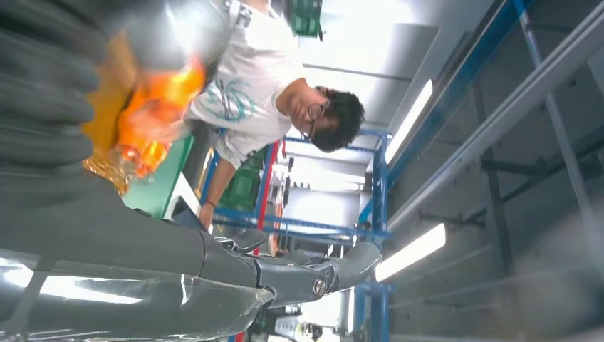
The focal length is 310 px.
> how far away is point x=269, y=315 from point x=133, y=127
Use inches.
114.6 in
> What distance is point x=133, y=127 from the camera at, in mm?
549 mm
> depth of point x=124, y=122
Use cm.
54.9 cm
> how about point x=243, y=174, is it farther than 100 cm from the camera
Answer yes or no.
yes
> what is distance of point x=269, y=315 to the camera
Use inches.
120.0 in
